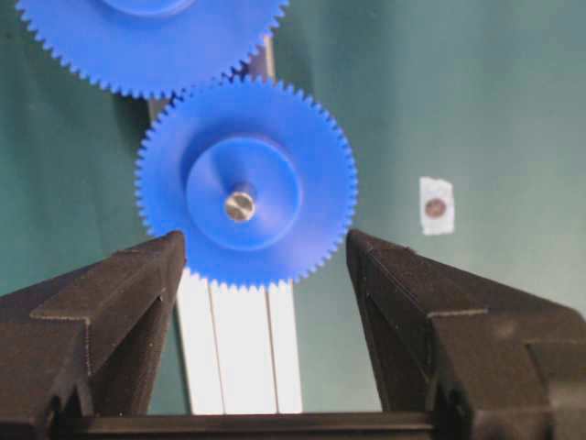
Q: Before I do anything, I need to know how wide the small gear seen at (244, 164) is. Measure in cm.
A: about 10.1 centimetres
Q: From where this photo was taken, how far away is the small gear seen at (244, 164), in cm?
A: about 25.6 centimetres
